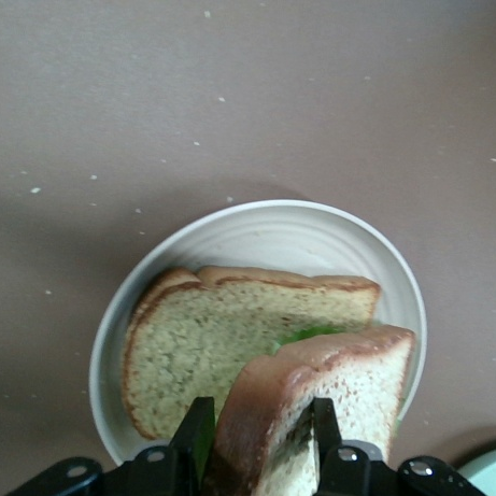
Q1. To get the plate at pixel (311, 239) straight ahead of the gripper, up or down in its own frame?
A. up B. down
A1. A

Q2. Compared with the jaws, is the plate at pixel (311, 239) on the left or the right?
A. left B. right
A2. B

